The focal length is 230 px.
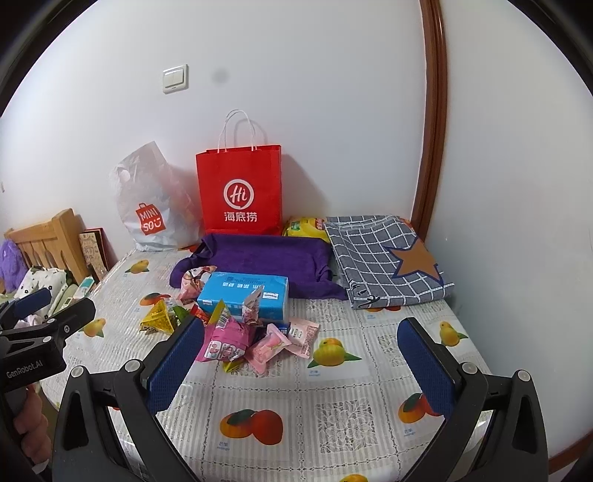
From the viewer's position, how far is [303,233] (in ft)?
2.108

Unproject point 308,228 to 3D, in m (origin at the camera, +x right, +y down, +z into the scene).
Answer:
(0.021, -0.066, 0.656)

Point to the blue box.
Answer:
[243,292]

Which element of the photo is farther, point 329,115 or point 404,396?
point 329,115

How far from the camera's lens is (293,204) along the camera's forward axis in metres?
0.714

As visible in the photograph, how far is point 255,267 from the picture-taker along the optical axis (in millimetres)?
552

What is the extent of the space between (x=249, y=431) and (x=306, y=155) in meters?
0.667

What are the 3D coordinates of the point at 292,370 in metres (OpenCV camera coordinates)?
(-0.012, 0.177, 0.311)

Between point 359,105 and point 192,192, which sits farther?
point 192,192

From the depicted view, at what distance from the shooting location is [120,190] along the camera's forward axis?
1.577 feet

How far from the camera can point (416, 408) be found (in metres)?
0.241

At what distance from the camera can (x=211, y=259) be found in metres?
0.571

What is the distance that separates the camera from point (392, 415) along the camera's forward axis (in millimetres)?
238

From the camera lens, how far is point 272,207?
1.948 feet

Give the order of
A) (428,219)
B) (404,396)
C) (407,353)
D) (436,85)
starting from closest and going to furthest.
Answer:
(407,353) < (404,396) < (436,85) < (428,219)

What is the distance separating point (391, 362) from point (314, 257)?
0.329 m

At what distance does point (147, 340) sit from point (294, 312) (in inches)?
11.48

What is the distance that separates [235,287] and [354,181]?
496mm
